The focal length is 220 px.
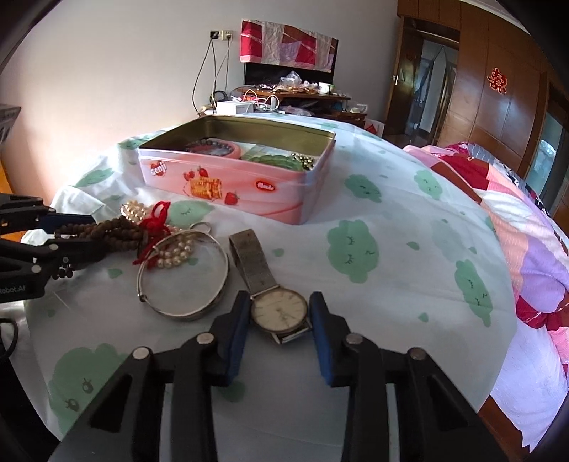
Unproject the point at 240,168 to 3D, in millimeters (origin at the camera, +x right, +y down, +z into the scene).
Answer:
(-29, -56, 159)

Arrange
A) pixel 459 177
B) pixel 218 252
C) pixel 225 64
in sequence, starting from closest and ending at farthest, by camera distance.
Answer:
pixel 218 252, pixel 459 177, pixel 225 64

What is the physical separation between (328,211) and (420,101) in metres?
4.557

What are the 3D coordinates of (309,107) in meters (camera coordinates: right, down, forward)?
(0.255, -1.093, 1.516)

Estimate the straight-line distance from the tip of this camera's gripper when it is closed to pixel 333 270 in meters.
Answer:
0.042

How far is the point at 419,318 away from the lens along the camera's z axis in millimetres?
110

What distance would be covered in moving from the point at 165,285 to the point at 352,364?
0.116m

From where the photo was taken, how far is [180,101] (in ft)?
3.778

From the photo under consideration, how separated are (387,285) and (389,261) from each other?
25 millimetres

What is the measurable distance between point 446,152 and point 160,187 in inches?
37.02

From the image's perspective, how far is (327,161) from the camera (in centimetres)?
20.9

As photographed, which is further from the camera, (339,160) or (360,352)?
(339,160)

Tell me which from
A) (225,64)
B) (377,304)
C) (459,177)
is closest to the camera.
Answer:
(377,304)

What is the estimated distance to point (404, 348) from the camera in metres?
0.096

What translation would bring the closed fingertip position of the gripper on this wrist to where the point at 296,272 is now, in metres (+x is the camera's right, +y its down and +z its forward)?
(0.011, -0.017, 0.011)

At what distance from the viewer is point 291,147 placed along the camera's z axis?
27.9cm

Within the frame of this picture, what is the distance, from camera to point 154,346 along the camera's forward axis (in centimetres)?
9.1

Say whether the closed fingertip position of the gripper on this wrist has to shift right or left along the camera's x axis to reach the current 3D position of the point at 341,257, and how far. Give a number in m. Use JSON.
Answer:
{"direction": "right", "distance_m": 0.044}

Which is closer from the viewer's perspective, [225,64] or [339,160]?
[339,160]

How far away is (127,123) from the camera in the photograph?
1026 mm

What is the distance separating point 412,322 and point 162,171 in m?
0.245

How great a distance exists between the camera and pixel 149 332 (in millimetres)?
96

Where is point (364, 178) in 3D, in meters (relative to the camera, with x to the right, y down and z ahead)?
(0.107, -0.079, 0.247)

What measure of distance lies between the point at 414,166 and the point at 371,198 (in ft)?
0.498

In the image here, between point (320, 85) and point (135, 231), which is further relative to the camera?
point (320, 85)

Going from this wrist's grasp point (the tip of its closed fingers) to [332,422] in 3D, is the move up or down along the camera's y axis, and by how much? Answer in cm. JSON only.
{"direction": "down", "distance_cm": 4.3}

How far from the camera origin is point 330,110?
154.6 centimetres
